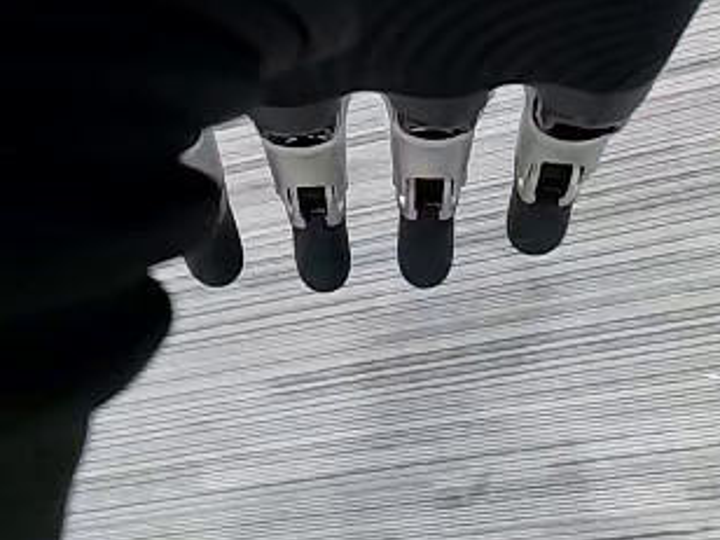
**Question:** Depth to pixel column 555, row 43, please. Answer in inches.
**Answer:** 3.4

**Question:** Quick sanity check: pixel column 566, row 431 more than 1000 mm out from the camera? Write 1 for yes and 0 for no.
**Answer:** 0

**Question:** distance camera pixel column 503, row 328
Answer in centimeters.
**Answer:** 62.2

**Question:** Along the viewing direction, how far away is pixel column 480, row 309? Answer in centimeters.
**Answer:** 63.0

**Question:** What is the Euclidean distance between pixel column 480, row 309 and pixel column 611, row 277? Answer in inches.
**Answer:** 4.4

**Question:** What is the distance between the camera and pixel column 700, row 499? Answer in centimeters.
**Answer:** 55.9

